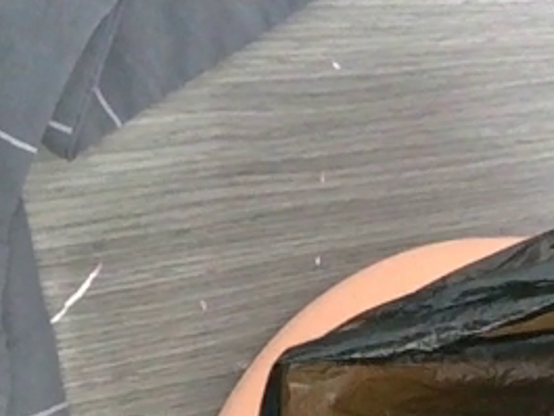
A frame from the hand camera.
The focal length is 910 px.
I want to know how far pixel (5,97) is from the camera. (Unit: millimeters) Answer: 241
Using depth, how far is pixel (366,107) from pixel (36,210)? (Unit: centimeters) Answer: 11.5
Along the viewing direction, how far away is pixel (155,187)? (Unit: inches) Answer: 10.9
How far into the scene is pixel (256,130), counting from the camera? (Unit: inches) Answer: 11.5
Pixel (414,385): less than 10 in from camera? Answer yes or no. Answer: Yes.
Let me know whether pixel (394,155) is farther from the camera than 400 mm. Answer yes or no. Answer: No.
